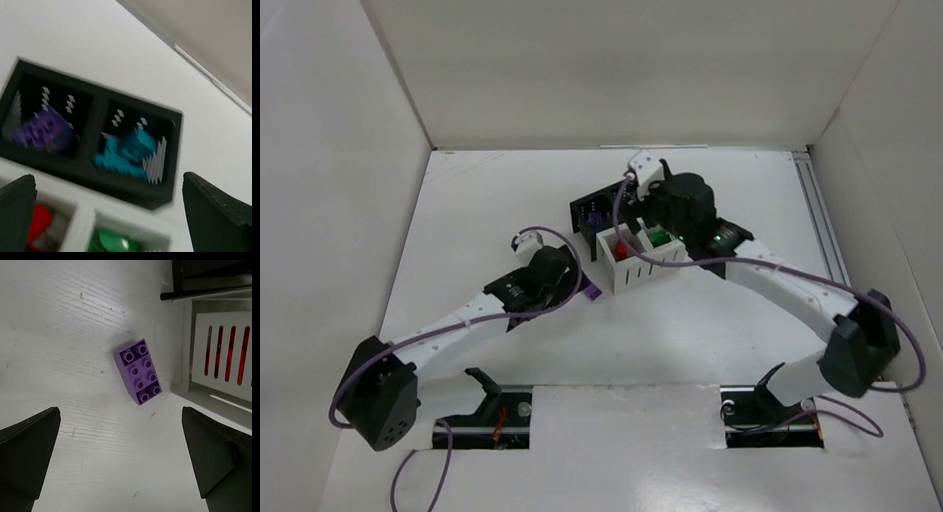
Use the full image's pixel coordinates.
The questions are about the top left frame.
Work out how far left or right the black bin located at [90, 122] is from the claw. (in cm) Roughly is fine. Left: 2 cm
How far is the black bin located at [90, 122] in front of your fingers, counting only the direction they point, in cm? Roughly is fine. 12 cm
